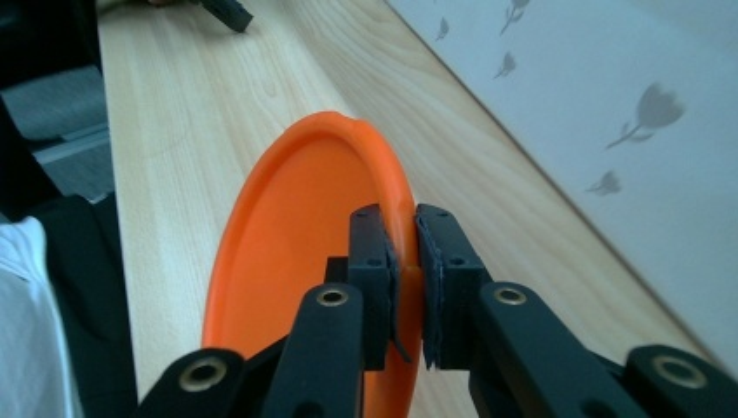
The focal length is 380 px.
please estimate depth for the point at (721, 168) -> 5.6 inches
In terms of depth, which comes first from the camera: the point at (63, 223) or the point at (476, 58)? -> the point at (476, 58)
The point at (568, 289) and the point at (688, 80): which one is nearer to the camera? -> the point at (688, 80)
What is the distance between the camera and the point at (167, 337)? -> 7.8 inches
